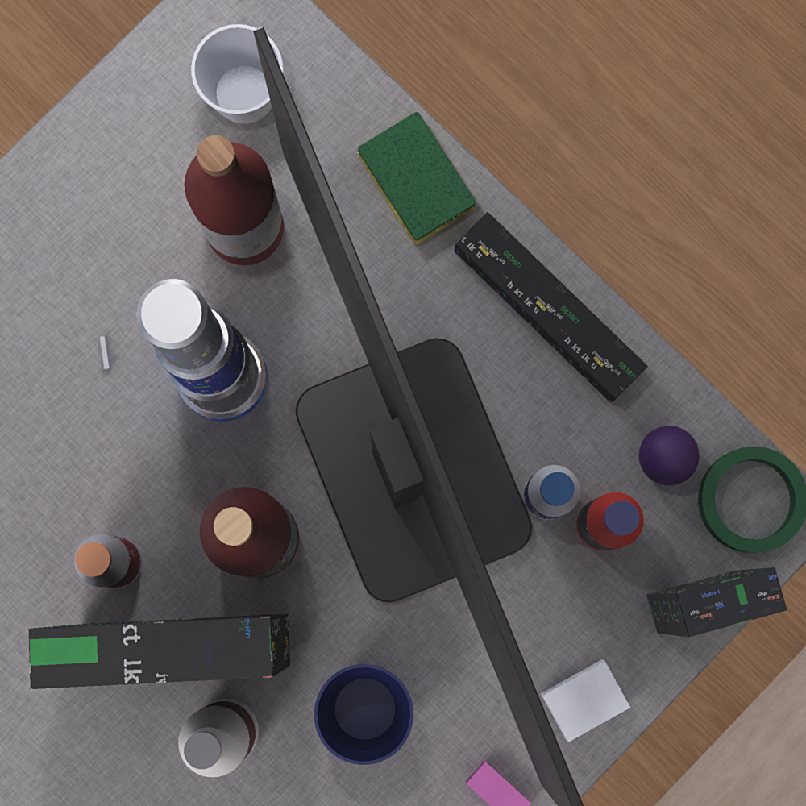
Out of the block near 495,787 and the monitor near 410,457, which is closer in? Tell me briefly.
The monitor is in front.
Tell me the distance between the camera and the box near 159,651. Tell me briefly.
I'd estimate 1.51 m.
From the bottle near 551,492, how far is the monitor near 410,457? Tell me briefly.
It comes to 0.21 m.
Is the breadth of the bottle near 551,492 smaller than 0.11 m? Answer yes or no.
Yes
